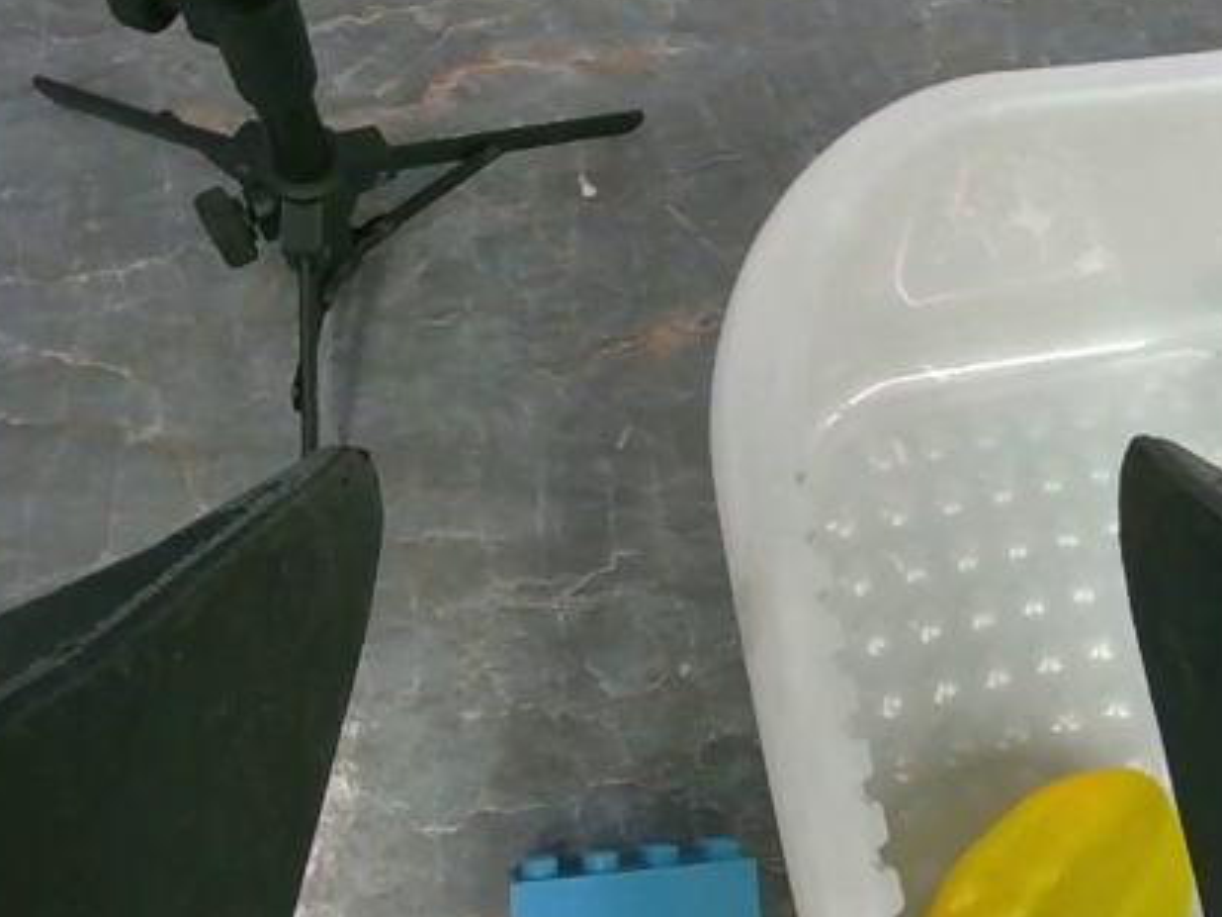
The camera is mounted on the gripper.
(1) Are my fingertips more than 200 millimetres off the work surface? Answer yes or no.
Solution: Yes.
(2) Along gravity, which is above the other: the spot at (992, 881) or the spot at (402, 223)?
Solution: The spot at (992, 881).
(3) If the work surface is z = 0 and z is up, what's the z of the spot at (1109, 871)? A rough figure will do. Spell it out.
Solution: Forty-nine millimetres.
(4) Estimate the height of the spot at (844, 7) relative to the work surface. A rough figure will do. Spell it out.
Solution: Zero millimetres.
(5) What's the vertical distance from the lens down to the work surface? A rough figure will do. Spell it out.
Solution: Three hundred eighty-nine millimetres.
